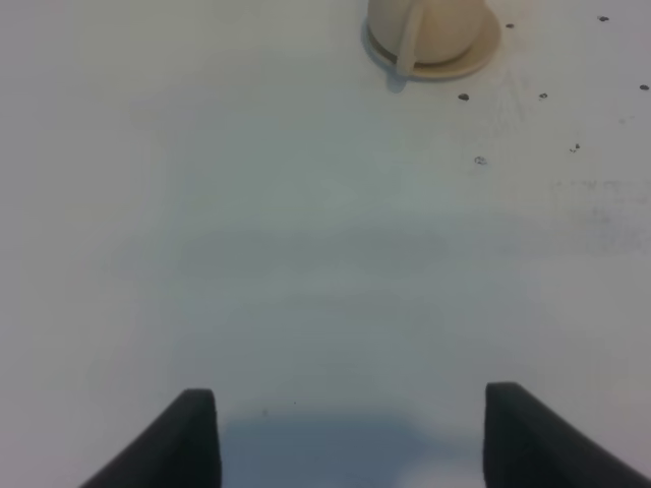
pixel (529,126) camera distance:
46.4 centimeters
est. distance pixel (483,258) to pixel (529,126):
12.7 centimeters
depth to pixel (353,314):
37.6 centimeters
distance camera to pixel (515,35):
52.1 centimeters
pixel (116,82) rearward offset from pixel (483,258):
8.1 centimeters
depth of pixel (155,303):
37.8 centimeters
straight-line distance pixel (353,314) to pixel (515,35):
29.8 centimeters
